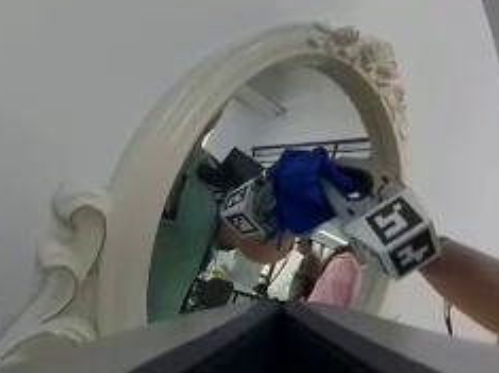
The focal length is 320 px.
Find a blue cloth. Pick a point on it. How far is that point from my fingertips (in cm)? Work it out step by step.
Where the fingertips would meet: pixel (299, 291), depth: about 11.0 cm
Blue cloth: pixel (298, 176), depth: about 44.1 cm
Ahead = object depth - fingertip depth = 44.1 - 11.0 = 33.1 cm
Right of the fingertips: about 2.0 cm
Down from the fingertips: about -0.8 cm
Straight-line distance = sqrt(ahead^2 + right^2 + down^2) = sqrt(33.1^2 + 2.0^2 + (-0.8)^2) = 33.2 cm
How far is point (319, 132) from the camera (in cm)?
52.7
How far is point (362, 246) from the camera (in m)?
0.349
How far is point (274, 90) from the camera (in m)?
0.460
